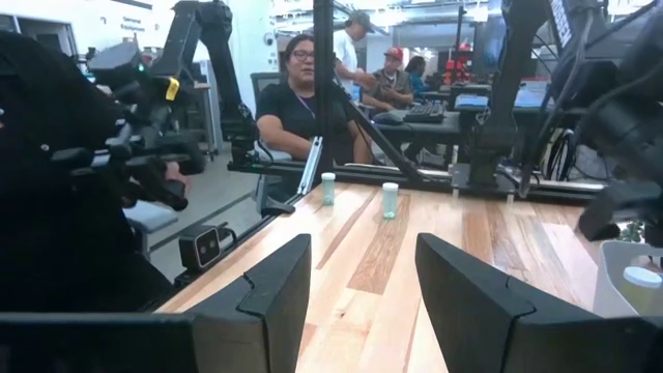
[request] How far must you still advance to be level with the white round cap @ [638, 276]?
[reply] 6.7 in
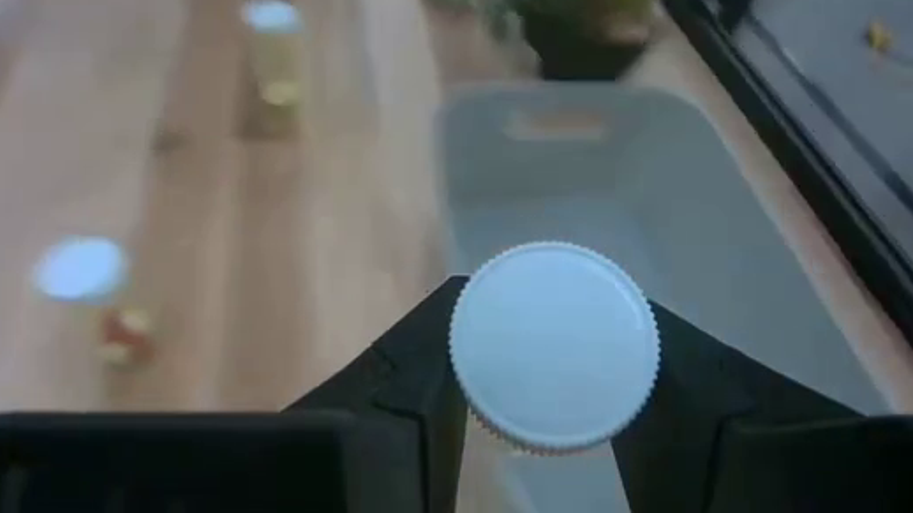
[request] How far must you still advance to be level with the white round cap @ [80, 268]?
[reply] 3.1 in
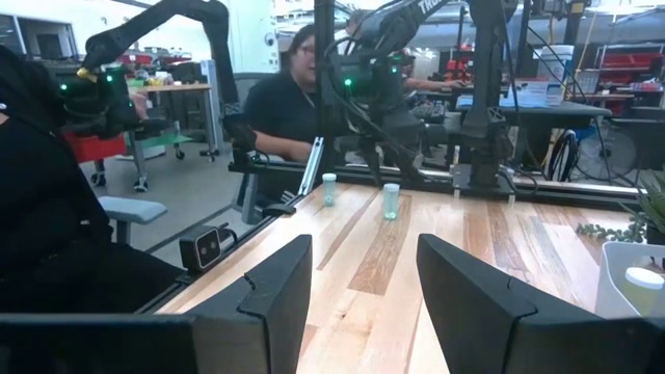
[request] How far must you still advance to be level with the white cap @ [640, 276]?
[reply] 6.7 in
